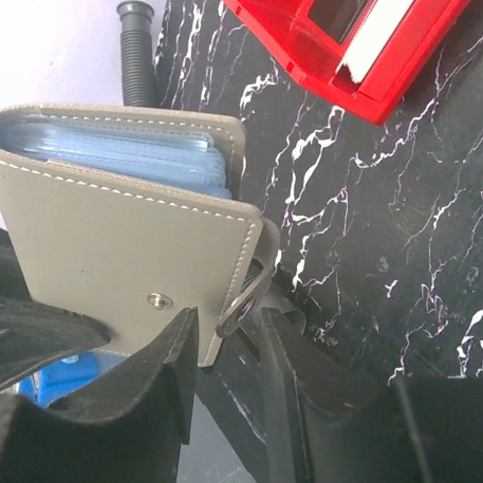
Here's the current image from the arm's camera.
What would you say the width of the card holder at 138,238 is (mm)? 84 mm.
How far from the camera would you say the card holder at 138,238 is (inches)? 5.3 in.
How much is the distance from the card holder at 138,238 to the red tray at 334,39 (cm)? 33.6 cm.
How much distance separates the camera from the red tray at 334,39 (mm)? 392 mm.
